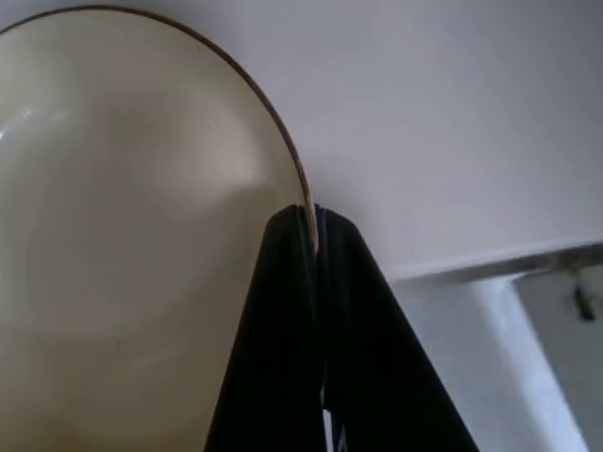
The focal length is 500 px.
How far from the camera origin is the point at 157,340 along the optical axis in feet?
0.535

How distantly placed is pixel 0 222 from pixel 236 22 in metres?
0.108

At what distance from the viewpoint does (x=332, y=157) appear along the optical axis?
0.569ft

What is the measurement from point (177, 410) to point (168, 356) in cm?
1.7

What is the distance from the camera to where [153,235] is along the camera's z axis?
0.541 feet

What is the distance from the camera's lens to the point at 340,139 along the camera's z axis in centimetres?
17.4

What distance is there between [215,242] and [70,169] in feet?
0.189

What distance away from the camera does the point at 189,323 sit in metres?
0.162

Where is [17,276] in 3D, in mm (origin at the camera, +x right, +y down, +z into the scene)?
(-98, 17, 166)

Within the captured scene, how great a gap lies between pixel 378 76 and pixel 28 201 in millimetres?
129

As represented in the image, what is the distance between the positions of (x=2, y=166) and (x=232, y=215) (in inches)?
3.27

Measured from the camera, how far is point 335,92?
0.175 meters

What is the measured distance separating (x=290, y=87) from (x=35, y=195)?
96mm

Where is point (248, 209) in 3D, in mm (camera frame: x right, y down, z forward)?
(-16, -5, 155)

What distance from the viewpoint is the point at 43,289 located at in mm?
165

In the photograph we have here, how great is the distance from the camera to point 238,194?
0.157 meters

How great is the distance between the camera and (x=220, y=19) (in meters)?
0.174

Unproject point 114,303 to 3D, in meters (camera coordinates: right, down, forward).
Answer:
(-0.063, 0.026, 0.165)
